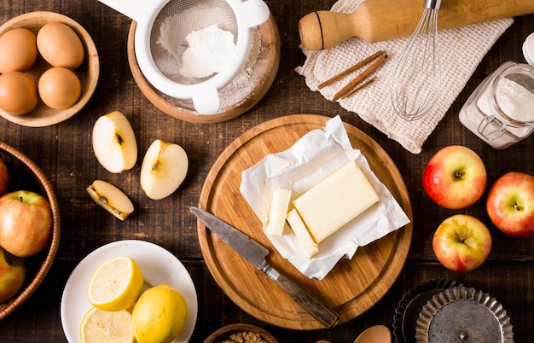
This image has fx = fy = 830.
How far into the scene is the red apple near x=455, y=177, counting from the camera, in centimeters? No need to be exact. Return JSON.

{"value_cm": 95}

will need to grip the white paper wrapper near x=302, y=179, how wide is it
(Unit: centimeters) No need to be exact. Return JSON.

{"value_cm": 15}

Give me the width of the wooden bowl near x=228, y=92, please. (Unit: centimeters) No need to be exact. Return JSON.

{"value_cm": 16}

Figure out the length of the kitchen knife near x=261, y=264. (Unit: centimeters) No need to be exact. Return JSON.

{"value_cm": 21}

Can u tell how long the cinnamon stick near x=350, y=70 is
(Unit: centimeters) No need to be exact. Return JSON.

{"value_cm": 9}

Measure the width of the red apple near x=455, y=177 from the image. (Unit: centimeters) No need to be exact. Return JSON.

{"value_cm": 7}

